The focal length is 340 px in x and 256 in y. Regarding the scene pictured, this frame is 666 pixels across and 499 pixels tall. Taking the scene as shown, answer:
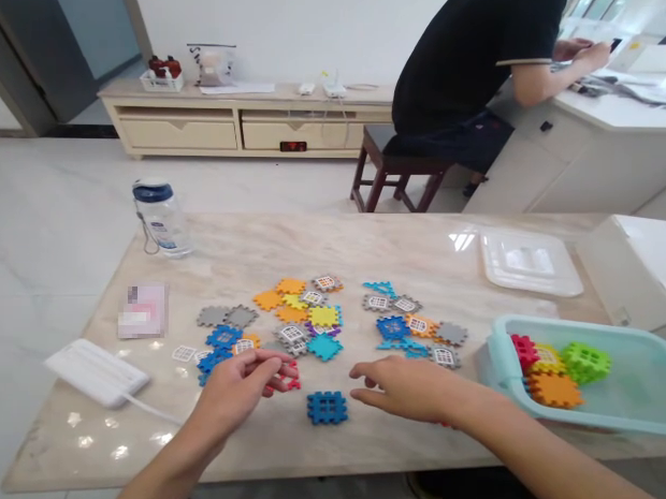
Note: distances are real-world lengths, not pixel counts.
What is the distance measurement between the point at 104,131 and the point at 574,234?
2391 mm

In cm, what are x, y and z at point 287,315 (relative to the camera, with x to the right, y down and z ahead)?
(-8.5, 16.1, 60.4)

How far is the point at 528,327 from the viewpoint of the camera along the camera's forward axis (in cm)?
53.6

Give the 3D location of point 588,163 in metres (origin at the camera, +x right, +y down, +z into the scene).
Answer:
(0.669, -0.297, 0.979)

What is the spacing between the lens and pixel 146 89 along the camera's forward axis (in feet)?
5.156

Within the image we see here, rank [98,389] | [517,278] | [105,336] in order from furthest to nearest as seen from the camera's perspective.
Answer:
[517,278] → [105,336] → [98,389]

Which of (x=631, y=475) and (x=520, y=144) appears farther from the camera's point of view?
(x=520, y=144)

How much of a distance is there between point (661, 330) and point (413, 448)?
472 mm

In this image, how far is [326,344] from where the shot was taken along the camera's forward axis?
55.9 centimetres

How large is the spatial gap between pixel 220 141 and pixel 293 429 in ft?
5.975

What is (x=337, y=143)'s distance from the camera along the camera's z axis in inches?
76.65

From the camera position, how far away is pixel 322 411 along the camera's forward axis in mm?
461

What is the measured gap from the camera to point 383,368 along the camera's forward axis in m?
0.376

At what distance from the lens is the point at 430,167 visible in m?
1.346

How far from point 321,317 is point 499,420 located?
0.358m

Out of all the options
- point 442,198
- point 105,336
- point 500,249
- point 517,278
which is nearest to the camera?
point 105,336

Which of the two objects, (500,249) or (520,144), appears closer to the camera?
(500,249)

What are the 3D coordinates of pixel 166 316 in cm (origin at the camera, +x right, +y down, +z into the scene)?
(-29.5, 15.9, 56.9)

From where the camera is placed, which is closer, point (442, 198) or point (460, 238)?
point (460, 238)

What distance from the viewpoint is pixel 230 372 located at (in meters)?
0.352

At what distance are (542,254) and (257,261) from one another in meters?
0.650

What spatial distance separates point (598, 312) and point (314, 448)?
636 mm

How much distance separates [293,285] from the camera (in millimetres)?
669
